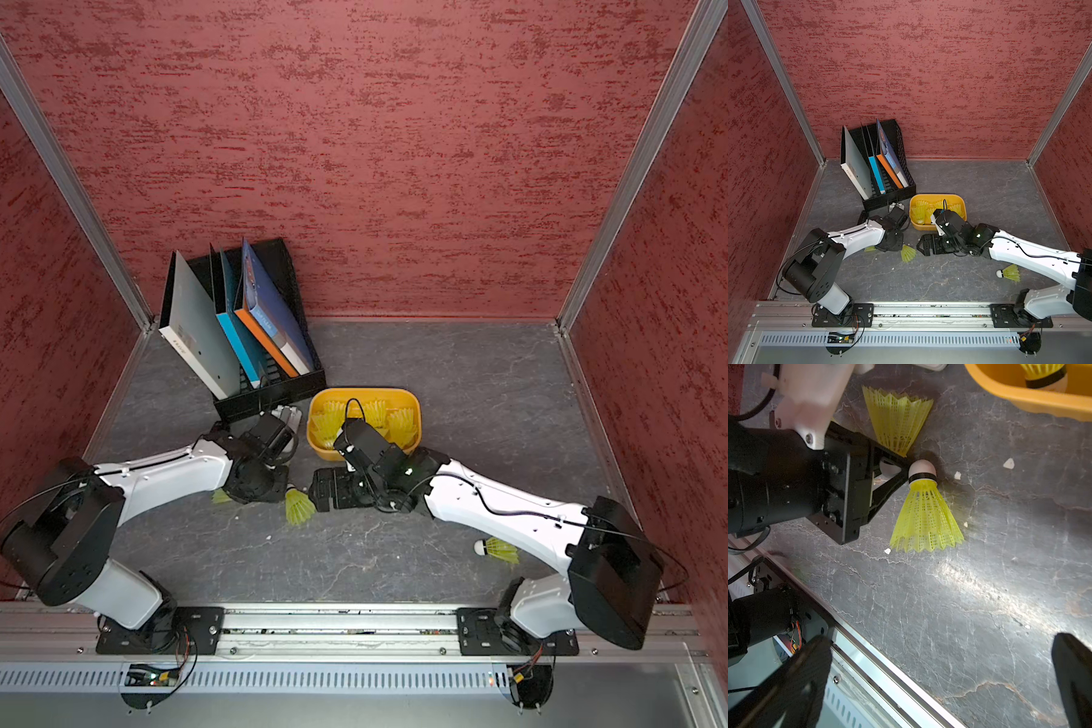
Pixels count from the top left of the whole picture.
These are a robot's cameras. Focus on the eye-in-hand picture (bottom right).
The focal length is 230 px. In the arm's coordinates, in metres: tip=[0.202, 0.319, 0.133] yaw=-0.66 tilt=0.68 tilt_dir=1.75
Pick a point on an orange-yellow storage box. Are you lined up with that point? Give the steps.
Orange-yellow storage box: at (1080, 409)
Spot straight below the gripper: (1015, 576)
Error right in the image ≈ 0.045 m
Error up in the image ≈ 0.100 m
Image right, in the arm's axes = (cos(yaw), sin(yaw)) = (cos(-0.66), sin(-0.66)) = (0.790, -0.613)
Image up, in the arm's axes = (-sin(yaw), cos(yaw)) = (0.613, 0.790)
Move = error right × image right + error up × image up = 0.045 × (0.790, -0.613) + 0.100 × (0.613, 0.790) = (0.097, 0.051) m
Target = tip + move = (0.202, 0.319) + (0.097, 0.051) = (0.299, 0.370) m
Length of the move = √(0.097² + 0.051²) = 0.110 m
Lined up (within 0.02 m)? 0.110 ≥ 0.02, so no
